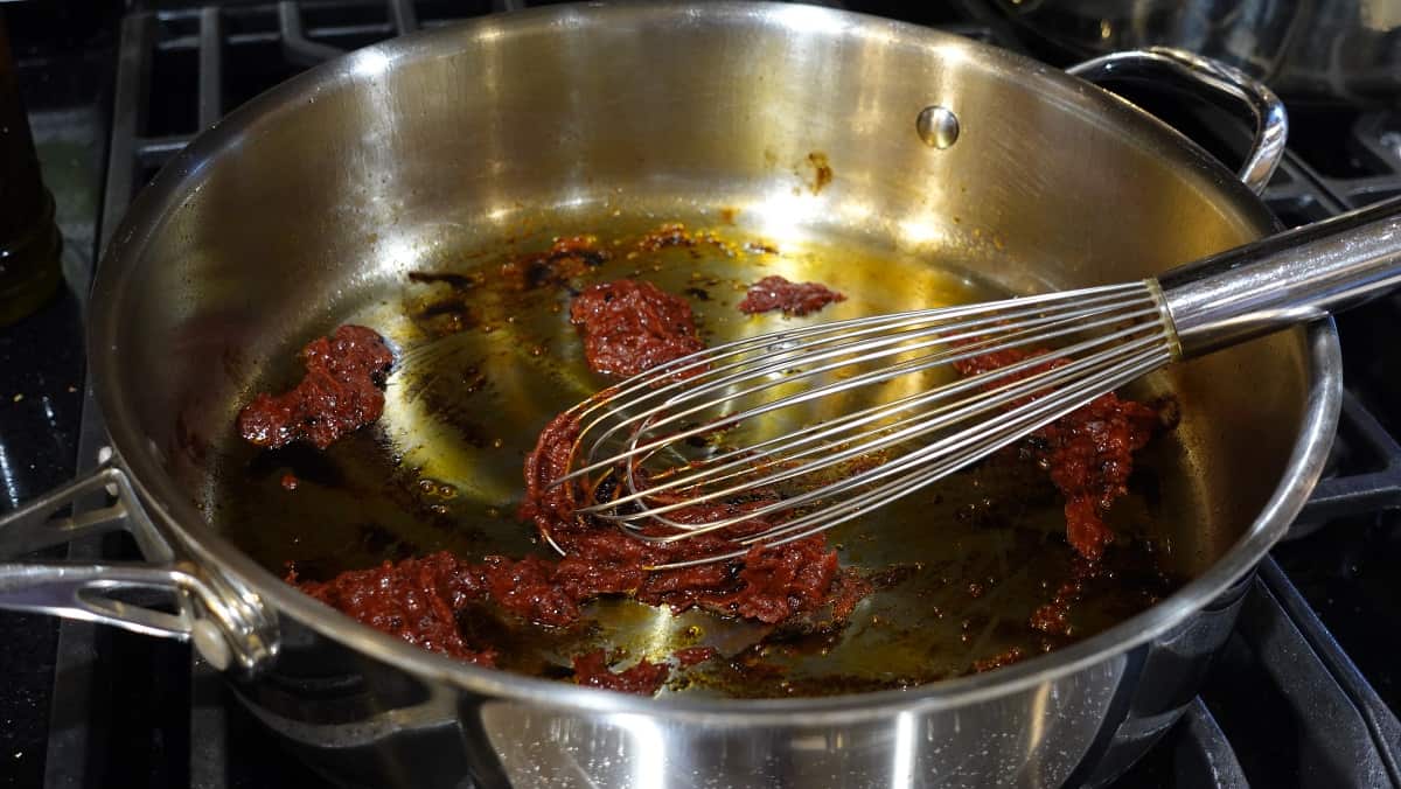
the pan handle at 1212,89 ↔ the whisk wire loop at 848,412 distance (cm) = 13.0
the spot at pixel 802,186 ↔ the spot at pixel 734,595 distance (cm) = 17.4
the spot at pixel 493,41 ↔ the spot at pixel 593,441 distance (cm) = 12.7
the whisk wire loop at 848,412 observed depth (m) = 0.535
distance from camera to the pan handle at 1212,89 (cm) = 52.5
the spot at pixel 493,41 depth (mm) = 566
